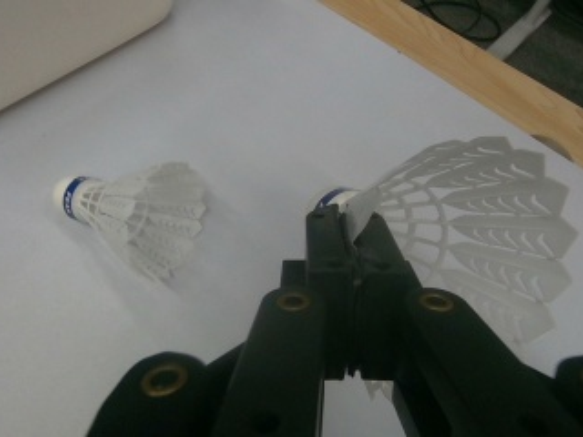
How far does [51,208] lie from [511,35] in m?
1.58

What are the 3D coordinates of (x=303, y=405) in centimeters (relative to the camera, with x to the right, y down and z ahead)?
(0.2, 2.4, 5.1)

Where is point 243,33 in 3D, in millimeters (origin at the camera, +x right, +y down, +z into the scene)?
(-40, -155, 331)

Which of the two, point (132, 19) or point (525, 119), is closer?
point (132, 19)

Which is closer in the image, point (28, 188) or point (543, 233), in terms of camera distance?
point (543, 233)

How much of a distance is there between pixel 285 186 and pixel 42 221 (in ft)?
0.48

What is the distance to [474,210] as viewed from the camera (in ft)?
0.49

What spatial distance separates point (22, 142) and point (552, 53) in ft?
5.51

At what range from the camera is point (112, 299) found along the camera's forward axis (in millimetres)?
219

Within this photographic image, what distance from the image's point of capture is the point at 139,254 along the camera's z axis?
22.5 centimetres

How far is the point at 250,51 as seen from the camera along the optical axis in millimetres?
322

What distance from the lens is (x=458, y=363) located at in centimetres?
5.7

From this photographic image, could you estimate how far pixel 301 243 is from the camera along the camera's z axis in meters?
0.25

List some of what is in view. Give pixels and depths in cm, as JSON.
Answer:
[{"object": "shuttlecock", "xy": [470, 226], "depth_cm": 15.4}]

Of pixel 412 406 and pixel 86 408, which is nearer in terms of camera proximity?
pixel 412 406

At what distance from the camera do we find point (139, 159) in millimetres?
264

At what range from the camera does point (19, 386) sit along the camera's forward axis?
0.20 m

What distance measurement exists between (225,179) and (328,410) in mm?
152
